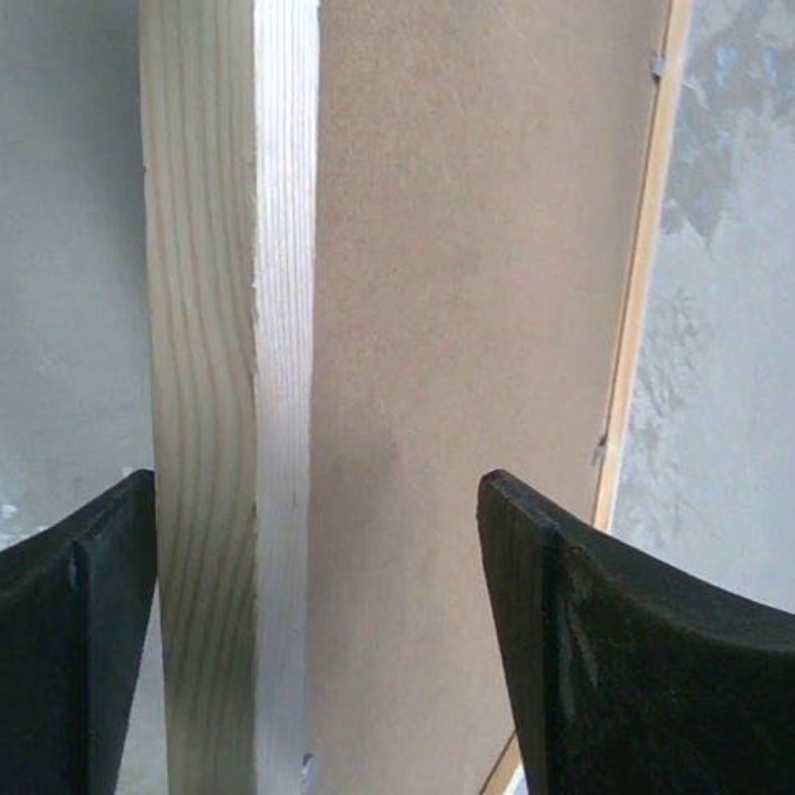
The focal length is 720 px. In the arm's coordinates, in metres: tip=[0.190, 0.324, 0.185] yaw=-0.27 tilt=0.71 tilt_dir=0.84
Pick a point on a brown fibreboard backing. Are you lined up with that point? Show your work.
Brown fibreboard backing: at (434, 191)
Where the gripper would land, going straight down: (313, 476)
Offset right in the picture ≈ 0.040 m
Offset up in the picture ≈ 0.060 m
Picture right, in the arm's axes = (cos(yaw), sin(yaw)) = (cos(-0.27), sin(-0.27)) = (0.964, -0.267)
Picture up, in the arm's axes = (-sin(yaw), cos(yaw)) = (0.267, 0.964)
Move = offset right * picture right + offset up * picture up = 0.040 * (0.964, -0.267) + 0.060 * (0.267, 0.964) = (0.055, 0.047) m
Target = tip + move = (0.190, 0.324) + (0.055, 0.047) = (0.245, 0.371) m
Distance to move = sqrt(0.055^2 + 0.047^2) = 0.072 m
Lined up (within 0.02 m)? 0.072 >= 0.02, so no
